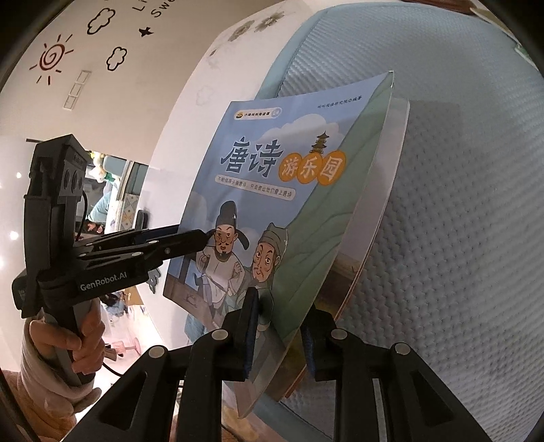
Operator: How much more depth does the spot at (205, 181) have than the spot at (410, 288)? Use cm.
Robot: 8.5
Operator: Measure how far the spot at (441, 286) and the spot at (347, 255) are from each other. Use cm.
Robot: 5.5
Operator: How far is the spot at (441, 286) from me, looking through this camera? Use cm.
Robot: 7.7
